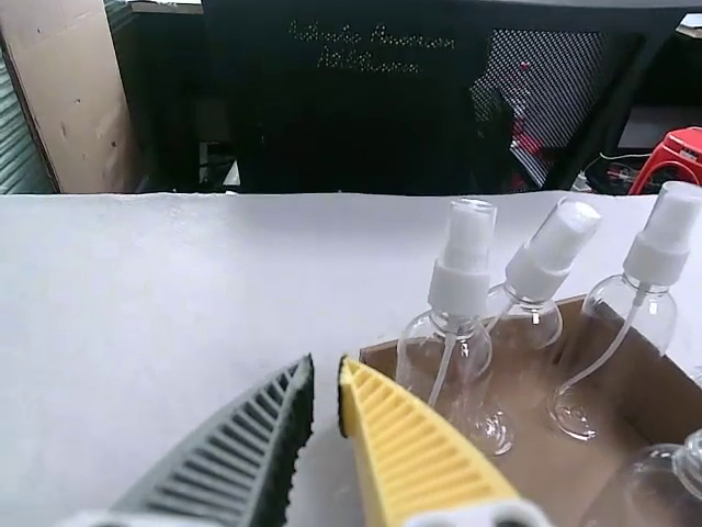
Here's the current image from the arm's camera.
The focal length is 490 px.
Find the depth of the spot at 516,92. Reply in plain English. Relative to the camera, the spot at 516,92 sits at a depth of 540 mm.
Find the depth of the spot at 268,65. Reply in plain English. Relative to the camera, the spot at 268,65 sits at a depth of 521 mm.
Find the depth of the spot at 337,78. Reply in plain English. Relative to the camera, the spot at 337,78 sits at a depth of 530 mm.
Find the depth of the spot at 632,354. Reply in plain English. Relative to the camera, the spot at 632,354 sits at a depth of 259 mm.
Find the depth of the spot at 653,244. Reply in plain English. Relative to the camera, the spot at 653,244 sits at a depth of 215 mm.
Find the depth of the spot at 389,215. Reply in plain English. Relative to the camera, the spot at 389,215 sits at a depth of 490 mm.
